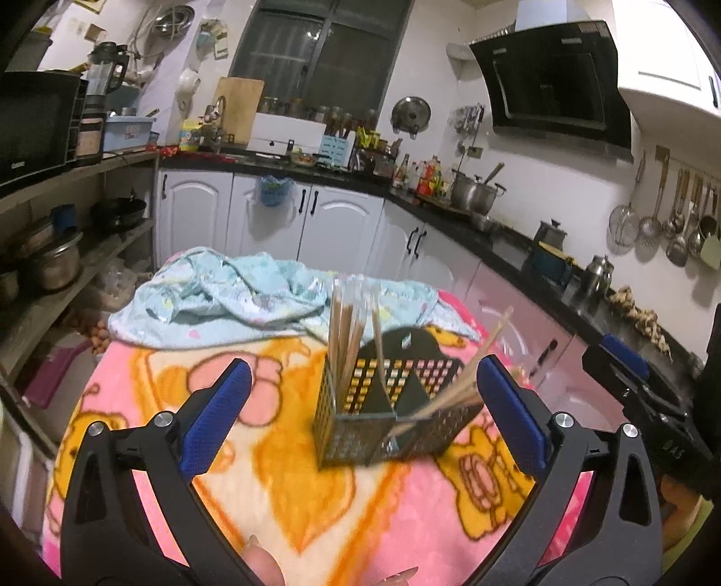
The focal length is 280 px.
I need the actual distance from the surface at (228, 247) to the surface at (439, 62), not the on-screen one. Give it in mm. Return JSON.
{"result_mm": 2043}
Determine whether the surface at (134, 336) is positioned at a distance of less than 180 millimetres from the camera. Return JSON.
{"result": false}
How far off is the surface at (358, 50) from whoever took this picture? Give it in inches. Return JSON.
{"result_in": 60}
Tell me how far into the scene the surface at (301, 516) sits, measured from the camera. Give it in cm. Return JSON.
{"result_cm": 21}
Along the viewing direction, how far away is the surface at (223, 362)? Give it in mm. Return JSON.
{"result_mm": 369}
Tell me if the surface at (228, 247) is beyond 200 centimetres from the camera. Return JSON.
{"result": false}
